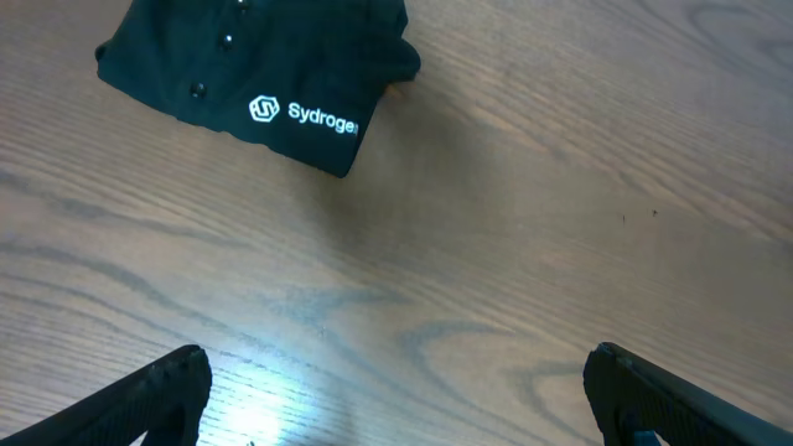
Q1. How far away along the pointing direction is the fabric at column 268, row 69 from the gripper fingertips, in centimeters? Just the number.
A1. 27.6

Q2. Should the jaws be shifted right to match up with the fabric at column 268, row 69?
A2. nope

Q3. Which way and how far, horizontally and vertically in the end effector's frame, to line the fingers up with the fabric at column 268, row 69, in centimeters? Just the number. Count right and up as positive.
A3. -10.6, 4.1

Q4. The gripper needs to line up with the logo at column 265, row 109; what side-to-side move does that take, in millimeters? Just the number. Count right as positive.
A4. -106

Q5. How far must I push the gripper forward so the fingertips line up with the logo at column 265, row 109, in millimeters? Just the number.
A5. 254

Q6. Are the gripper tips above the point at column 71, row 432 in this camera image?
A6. yep

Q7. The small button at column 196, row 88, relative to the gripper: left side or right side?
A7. left

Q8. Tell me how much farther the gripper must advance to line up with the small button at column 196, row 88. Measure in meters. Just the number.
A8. 0.253

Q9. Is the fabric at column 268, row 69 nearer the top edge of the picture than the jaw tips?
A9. yep

